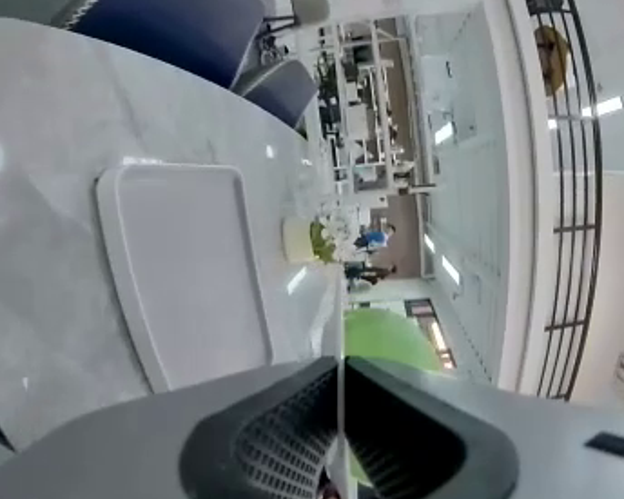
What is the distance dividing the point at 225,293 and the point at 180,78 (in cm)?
34.9

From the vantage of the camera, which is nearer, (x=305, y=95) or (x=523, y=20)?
(x=305, y=95)

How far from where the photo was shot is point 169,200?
0.342 m

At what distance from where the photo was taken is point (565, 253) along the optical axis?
2.535 metres

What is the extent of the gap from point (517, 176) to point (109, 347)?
10.444 feet

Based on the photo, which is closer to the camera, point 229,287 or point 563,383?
point 229,287

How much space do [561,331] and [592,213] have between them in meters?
1.579

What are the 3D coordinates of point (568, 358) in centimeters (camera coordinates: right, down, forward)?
(348.4, 160.2, 277.1)

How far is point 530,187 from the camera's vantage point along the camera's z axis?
227.3 cm

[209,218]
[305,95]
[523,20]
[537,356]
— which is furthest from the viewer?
[537,356]

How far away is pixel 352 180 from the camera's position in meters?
2.810

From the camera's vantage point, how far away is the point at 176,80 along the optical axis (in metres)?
0.326

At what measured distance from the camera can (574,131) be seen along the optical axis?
2.207m

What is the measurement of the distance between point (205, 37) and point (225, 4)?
0.213 feet

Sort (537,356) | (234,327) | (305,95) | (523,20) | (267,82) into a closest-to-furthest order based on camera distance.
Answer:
1. (234,327)
2. (267,82)
3. (305,95)
4. (523,20)
5. (537,356)

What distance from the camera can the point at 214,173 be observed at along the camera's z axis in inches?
16.84

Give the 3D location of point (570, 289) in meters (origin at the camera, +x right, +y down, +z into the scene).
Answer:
(3.202, 0.571, 2.594)

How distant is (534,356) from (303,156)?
364.2cm

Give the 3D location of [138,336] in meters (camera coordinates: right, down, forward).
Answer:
(-0.209, 0.107, 0.303)

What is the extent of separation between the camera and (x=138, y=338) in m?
0.303

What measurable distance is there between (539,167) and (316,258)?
2764mm

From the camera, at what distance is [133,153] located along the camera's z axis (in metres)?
0.279

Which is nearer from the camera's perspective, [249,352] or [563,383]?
[249,352]
